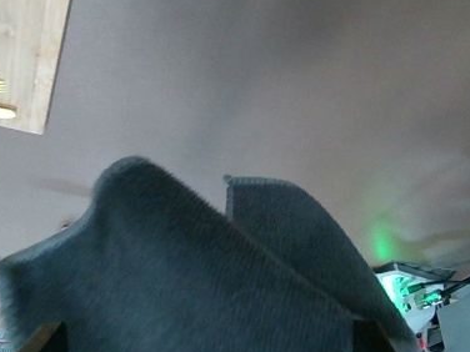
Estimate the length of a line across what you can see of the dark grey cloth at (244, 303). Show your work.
Real size: about 14.4 cm
Opposite edges: (3, 303), (379, 303)
Size in pixels = 379 - 3 = 376 px
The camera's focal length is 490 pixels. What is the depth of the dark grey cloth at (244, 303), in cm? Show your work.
Depth = focal length * real size / size in pixels = 490 * 14.4 / 376 = 18.8 cm
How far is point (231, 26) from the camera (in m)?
0.471
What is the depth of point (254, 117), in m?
0.585
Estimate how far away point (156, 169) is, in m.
0.207
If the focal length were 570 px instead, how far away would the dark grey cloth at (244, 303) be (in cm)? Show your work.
Depth = focal length * real size / size in pixels = 570 * 14.4 / 376 = 21.8 cm
